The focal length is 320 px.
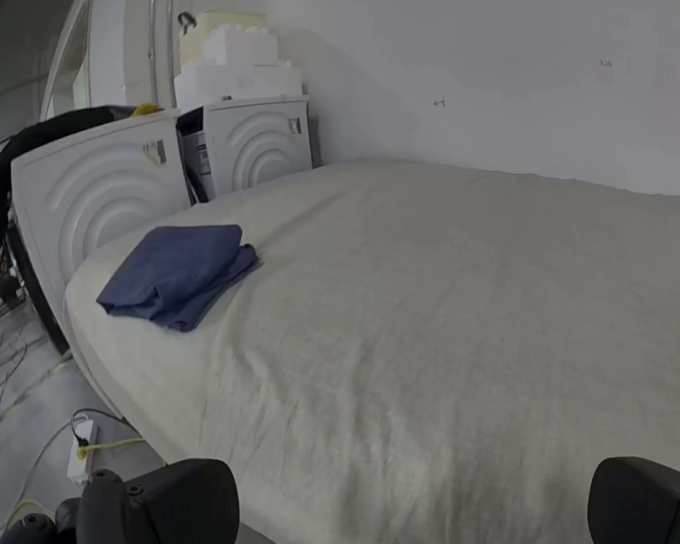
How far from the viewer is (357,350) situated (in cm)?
25.7

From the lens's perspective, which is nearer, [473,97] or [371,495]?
[371,495]

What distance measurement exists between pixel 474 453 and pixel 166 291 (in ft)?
1.075

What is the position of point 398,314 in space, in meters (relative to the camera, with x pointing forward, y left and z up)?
(0.293, -0.054, -0.039)

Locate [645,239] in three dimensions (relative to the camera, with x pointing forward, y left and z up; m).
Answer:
(0.368, -0.503, 0.072)

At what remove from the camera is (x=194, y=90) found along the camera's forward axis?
97.8cm

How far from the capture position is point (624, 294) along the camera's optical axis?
0.254 m

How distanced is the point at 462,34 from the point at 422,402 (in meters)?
1.322

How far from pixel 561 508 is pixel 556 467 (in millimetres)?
26

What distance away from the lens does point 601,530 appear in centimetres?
4.5

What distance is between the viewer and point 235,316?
0.334 m

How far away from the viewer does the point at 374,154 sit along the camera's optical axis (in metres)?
1.408

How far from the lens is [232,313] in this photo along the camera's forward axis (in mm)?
339

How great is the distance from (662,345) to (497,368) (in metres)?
0.172

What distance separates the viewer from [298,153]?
4.534ft

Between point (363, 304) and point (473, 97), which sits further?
point (473, 97)

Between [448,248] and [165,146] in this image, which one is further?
[165,146]

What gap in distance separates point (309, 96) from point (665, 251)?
1.574 m

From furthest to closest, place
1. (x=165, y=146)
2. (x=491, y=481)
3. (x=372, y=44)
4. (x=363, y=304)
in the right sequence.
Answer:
(x=372, y=44) → (x=165, y=146) → (x=363, y=304) → (x=491, y=481)

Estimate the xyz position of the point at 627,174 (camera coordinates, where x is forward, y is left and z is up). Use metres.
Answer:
(0.792, -0.991, 0.390)

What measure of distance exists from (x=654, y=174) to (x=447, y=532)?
1301 millimetres

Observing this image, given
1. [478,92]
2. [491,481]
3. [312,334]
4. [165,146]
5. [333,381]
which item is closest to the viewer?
[491,481]

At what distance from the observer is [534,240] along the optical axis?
40.1 cm
